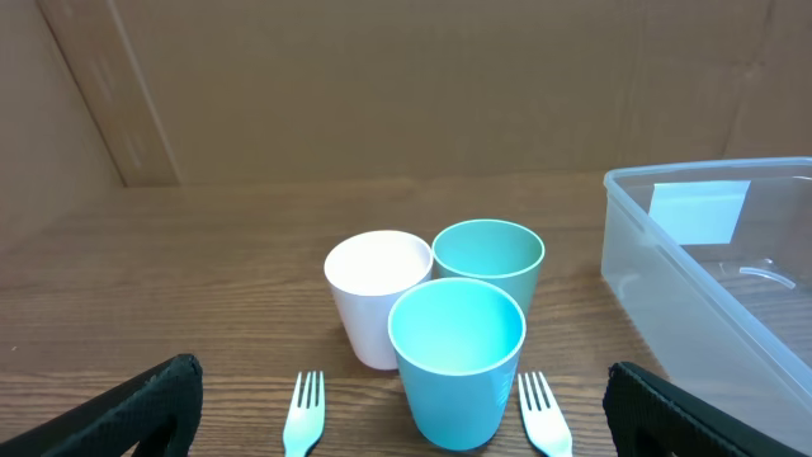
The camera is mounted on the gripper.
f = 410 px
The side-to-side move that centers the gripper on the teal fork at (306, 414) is 6.7cm to the left.
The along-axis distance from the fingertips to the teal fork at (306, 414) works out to 12.1cm.
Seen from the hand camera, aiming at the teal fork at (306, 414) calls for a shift down.
